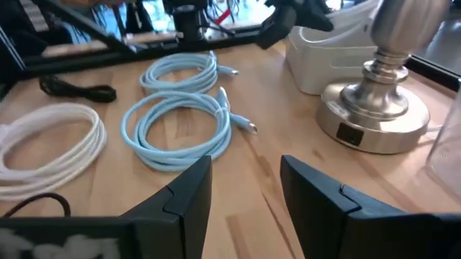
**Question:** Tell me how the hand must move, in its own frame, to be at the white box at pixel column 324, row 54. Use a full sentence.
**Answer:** For the tool tip to get to the white box at pixel column 324, row 54, move it 120 mm right, 38 mm up and 243 mm forward.

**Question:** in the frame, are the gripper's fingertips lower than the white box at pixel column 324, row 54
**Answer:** Yes.

